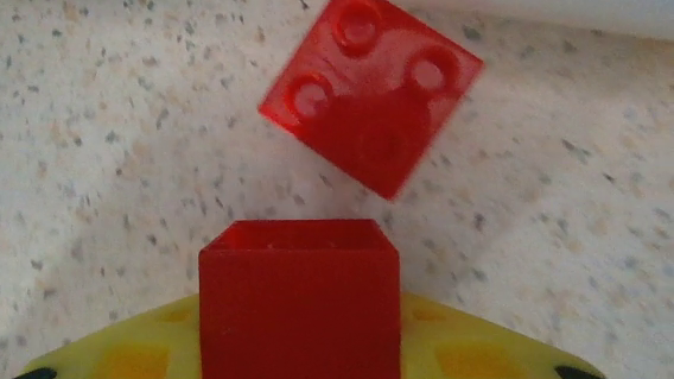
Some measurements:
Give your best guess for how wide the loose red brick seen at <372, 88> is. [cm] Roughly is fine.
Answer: 3
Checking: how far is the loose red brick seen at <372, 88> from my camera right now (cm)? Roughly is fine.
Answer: 9
